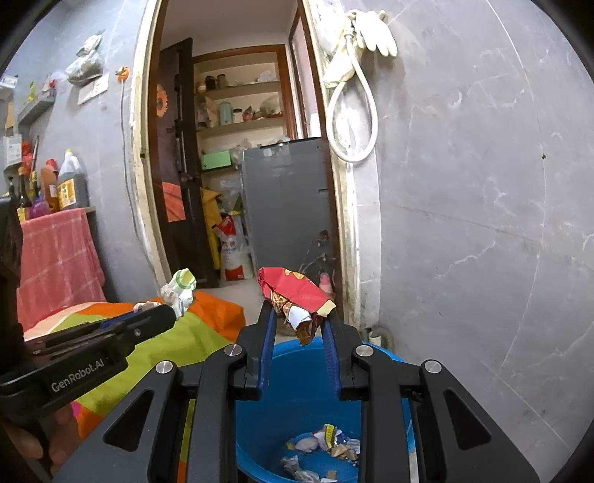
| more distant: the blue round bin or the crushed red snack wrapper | blue round bin |
